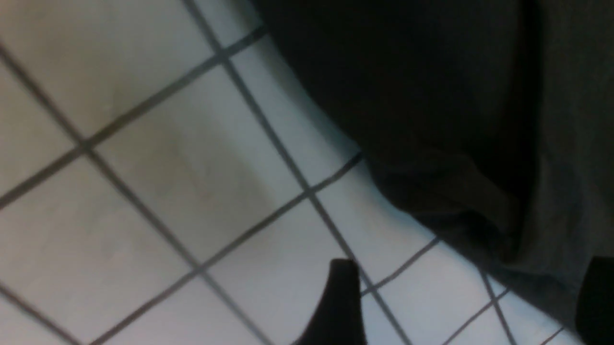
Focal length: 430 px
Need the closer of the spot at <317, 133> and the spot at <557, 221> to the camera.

spot at <317, 133>

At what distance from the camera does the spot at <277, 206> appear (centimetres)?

14.2

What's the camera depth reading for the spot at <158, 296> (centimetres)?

13.8

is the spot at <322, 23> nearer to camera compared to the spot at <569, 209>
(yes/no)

yes

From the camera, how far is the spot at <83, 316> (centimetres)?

13.2

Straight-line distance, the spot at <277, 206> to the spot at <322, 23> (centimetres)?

5.8

